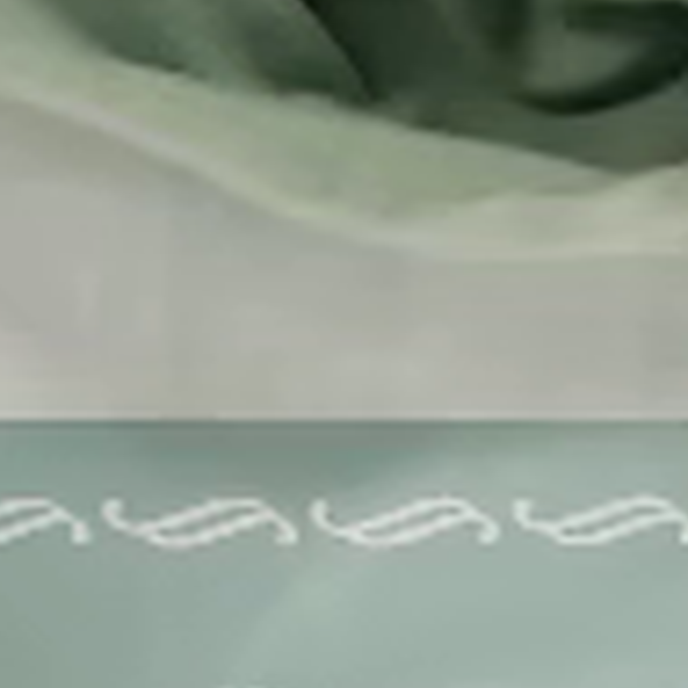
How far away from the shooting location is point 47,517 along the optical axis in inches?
11.73

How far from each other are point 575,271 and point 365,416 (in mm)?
45

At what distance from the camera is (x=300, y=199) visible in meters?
0.283

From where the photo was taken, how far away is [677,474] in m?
0.312

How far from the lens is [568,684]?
32.4cm

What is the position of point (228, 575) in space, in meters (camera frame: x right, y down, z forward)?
(-0.022, 0.043, 0.306)

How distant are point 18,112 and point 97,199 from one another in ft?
0.064

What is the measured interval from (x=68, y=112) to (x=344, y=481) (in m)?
0.084

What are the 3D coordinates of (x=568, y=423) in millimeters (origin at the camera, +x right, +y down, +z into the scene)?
(41, 15, 305)

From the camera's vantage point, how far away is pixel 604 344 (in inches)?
11.82

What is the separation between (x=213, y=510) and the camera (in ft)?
0.990

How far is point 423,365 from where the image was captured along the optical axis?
297 mm

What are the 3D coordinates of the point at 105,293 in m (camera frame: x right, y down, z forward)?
(-0.041, -0.009, 0.285)

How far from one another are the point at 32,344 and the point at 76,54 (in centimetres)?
5.1

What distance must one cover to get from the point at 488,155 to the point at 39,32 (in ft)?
0.254

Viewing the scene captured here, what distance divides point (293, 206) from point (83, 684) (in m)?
0.101

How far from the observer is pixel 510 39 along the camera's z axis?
0.277m

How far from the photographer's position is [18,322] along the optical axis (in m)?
0.284
